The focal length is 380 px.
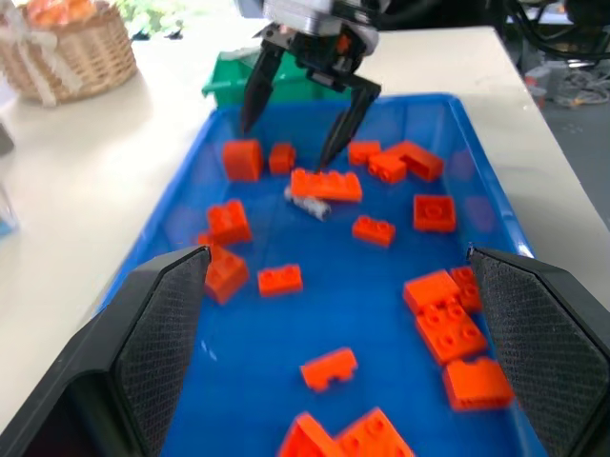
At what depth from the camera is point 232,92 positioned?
370 millimetres

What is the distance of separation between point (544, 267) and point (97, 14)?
670 millimetres

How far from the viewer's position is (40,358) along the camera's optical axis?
25.4cm

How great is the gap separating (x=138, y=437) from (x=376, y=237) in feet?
0.772

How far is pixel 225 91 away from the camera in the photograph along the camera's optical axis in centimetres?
36.8

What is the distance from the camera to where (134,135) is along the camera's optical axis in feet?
1.565

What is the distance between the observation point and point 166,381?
72 millimetres

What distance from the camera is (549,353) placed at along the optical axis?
69 millimetres

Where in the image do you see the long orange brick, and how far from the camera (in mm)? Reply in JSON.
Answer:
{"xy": [326, 186], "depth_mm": 317}

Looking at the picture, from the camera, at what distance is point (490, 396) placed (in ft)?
0.609

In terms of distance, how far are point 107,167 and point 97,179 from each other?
2.4 centimetres

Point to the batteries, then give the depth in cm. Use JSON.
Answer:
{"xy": [309, 205], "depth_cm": 31.1}

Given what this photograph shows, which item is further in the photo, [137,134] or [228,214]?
[137,134]

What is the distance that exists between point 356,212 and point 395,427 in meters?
0.169

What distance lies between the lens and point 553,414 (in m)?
0.068

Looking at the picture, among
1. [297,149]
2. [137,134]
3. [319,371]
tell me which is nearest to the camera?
[319,371]

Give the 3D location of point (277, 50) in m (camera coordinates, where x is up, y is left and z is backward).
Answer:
(0.148, 0.019, -0.300)

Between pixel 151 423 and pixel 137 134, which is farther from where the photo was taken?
pixel 137 134

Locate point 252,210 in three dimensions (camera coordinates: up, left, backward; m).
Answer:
(0.020, 0.044, -0.332)
